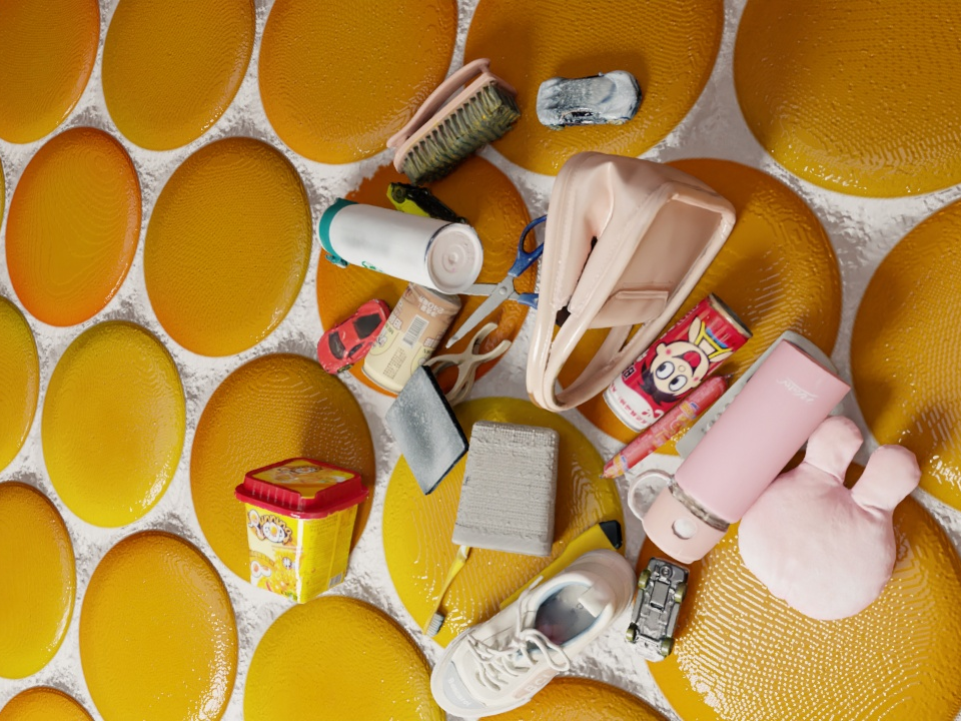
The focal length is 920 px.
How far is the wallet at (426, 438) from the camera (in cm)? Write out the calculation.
Opposite edges: (422, 366), (429, 494)
True size parallel to the image plane ~ 12.9 cm
Size in pixels = sqrt((429 - 422)**2 + (494 - 366)**2) = 128 px
Distance from the camera = focal length * true size / size in pixels = 920 * 12.9 / 128 = 92.7 cm
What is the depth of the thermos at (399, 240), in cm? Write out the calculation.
Opposite edges: (318, 230), (483, 263)
True size parallel to the image plane ~ 17.1 cm
Size in pixels = sqrt((483 - 318)**2 + (263 - 230)**2) = 168 px
Distance from the camera = focal length * true size / size in pixels = 920 * 17.1 / 168 = 93.6 cm
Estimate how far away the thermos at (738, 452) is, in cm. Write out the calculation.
Opposite edges: (826, 363), (649, 539)
True size parallel to the image plane ~ 20.6 cm
Size in pixels = sqrt((826 - 649)**2 + (539 - 363)**2) = 250 px
Distance from the camera = focal length * true size / size in pixels = 920 * 20.6 / 250 = 75.8 cm
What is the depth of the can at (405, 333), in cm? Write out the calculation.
Opposite edges: (438, 292), (379, 388)
True size parallel to the image plane ~ 11.6 cm
Size in pixels = sqrt((438 - 379)**2 + (388 - 292)**2) = 113 px
Distance from the camera = focal length * true size / size in pixels = 920 * 11.6 / 113 = 94.4 cm
